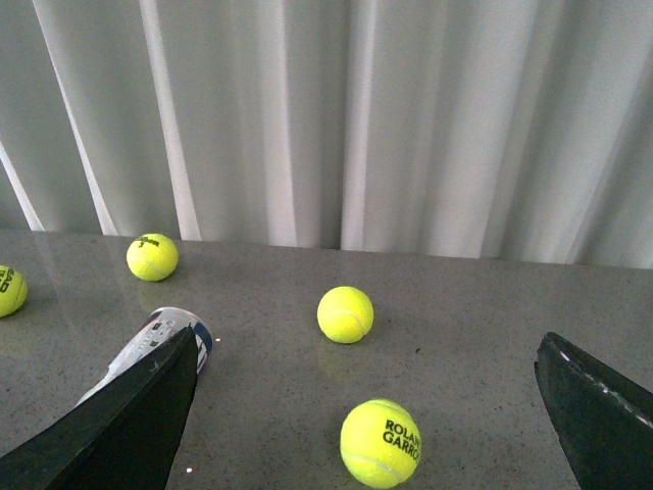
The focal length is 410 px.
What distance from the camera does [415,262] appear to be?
0.675 metres

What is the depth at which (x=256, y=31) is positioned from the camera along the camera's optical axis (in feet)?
1.791

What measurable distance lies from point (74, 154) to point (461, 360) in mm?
670

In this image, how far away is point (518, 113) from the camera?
582 mm

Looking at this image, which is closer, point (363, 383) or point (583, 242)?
point (363, 383)

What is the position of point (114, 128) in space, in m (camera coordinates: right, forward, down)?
(-0.330, 0.627, -0.189)

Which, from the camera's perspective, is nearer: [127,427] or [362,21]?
[127,427]

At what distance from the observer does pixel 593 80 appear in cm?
54.1

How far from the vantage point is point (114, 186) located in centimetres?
67.2

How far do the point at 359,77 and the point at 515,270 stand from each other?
0.392 m

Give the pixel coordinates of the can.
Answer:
(154,342)

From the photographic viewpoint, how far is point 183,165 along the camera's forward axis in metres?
0.632

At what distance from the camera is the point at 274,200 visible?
679 millimetres

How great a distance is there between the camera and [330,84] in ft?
1.938

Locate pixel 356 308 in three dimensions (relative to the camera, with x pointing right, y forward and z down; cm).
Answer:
(3.5, 47.5, 6.9)

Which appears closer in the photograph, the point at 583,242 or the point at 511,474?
the point at 511,474

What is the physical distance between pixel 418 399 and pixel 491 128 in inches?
15.09

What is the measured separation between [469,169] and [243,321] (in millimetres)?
398
